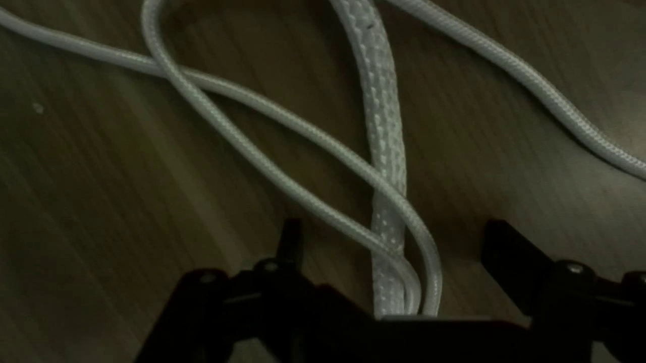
Guess how far the surface at (254, 119) is from the lens.
A: 16 centimeters B: 30 centimeters
=> A
So how far away from us is the surface at (618, 114) in this picture?
A: 25 centimeters B: 14 centimeters
=> B
Please tell me the depth of the surface at (353, 86) as seen from the camera.
A: 5 centimeters B: 2 centimeters C: 15 centimeters D: 8 centimeters
=> C
At what distance from the camera does the surface at (426, 150) appear?
A: 29 centimeters B: 15 centimeters
=> B
Estimate depth: the surface at (213, 99).
A: 16 centimeters B: 8 centimeters
=> A
Distance between the surface at (618, 114) and the surface at (621, 189) please
A: 3 centimeters B: 1 centimeter C: 2 centimeters D: 5 centimeters
=> A
